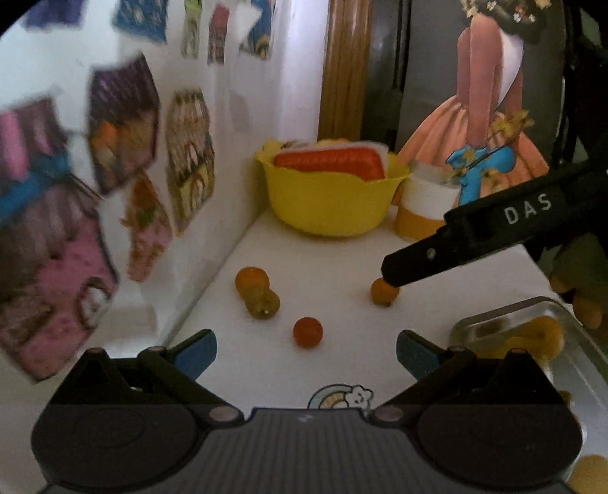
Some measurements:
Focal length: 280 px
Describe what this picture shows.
A gripper reaches over a white tabletop with a few small round fruits on it, with a yellow basket behind them and colorful cutouts on the wall to the left.
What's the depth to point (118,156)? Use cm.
10.7 cm
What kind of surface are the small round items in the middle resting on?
A white tabletop
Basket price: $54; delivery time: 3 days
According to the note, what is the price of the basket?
The basket's price is $54.
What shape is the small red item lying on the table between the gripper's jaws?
Round, like a ball
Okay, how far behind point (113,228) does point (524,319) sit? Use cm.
13.4 cm
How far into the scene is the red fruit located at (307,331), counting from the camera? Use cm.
21.4 cm
